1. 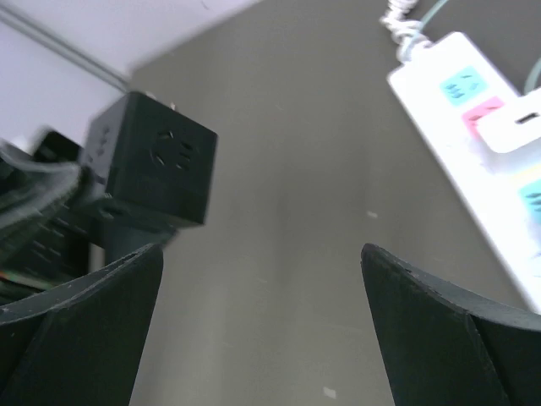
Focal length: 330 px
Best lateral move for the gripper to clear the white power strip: left.
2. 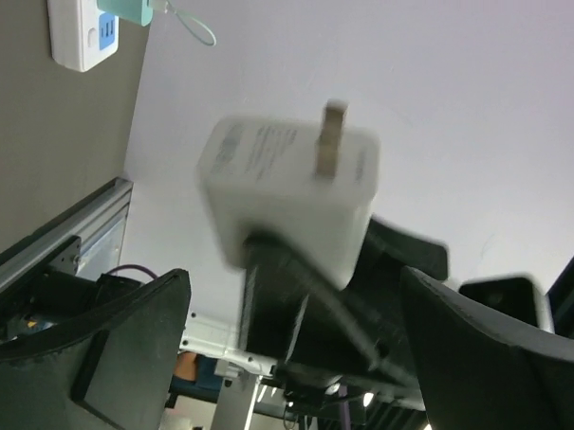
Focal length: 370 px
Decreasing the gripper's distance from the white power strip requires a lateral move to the left.
